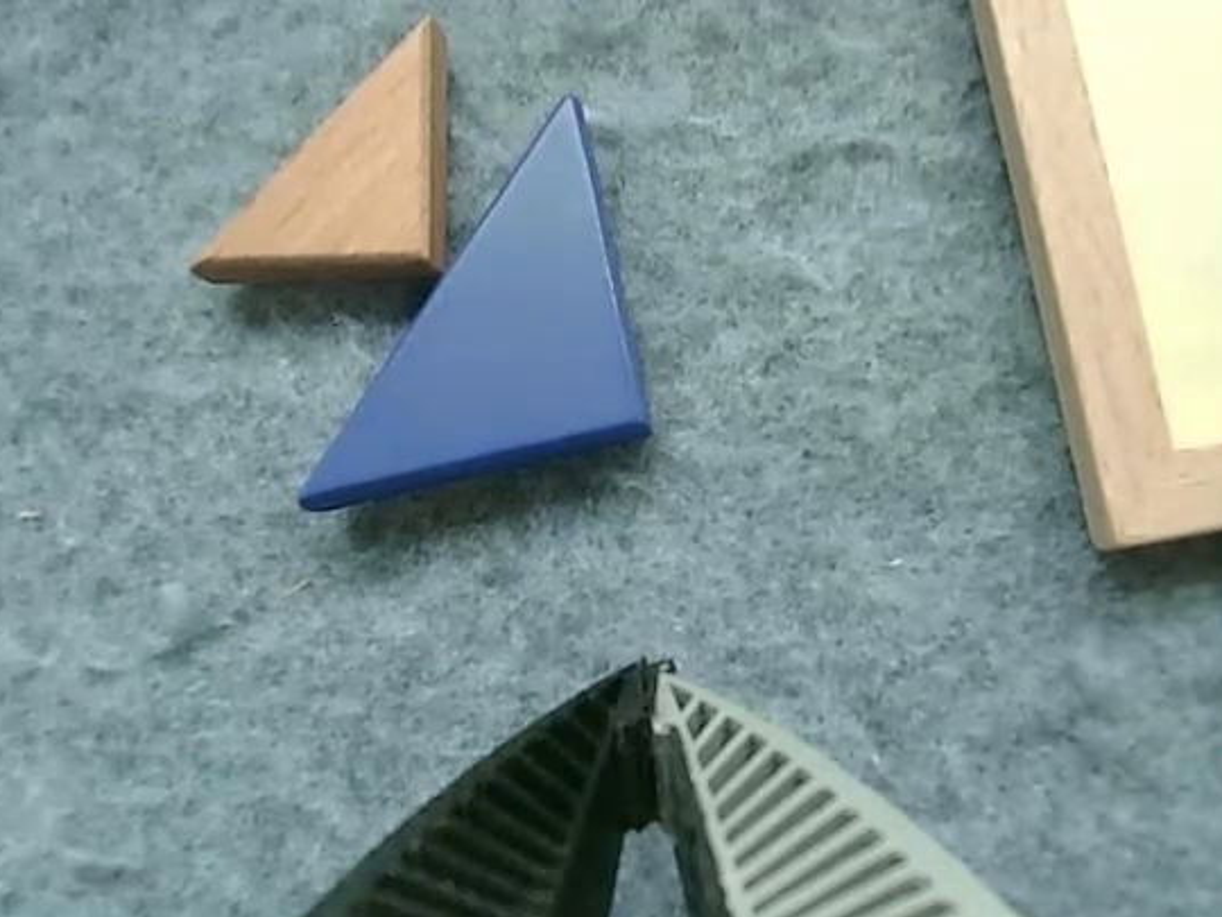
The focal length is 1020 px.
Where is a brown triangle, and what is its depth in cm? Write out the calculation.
Pixel: (349, 191)
Opposite edges: (308, 139), (441, 268)
Size in pixels = √((441 - 308)² + (268 - 139)²) = 185 px
True size ≈ 2.5 cm
Depth = focal length · true size / size in pixels = 1020 · 2.5 / 185 = 13.8 cm
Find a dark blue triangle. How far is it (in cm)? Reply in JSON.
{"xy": [501, 329], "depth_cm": 13.4}
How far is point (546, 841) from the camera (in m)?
0.10
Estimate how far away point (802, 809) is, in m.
0.10
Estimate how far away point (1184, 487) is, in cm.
12.4
